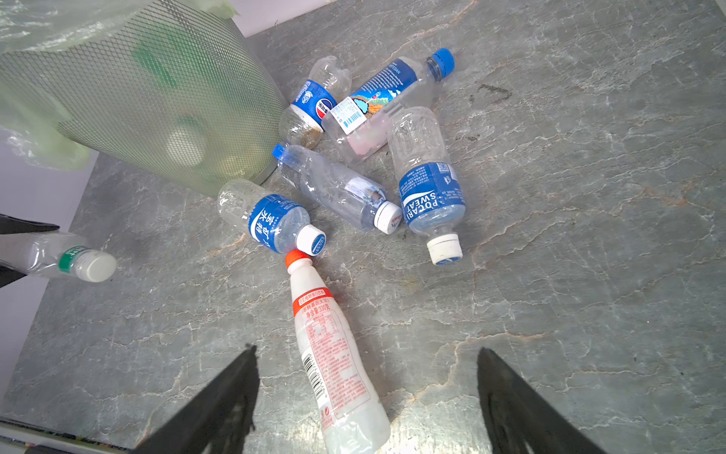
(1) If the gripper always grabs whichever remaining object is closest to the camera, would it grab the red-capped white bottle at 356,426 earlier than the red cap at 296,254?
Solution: Yes.
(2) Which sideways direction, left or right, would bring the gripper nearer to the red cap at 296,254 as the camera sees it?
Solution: Left.
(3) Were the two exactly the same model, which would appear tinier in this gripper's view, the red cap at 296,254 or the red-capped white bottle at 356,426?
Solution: The red cap.
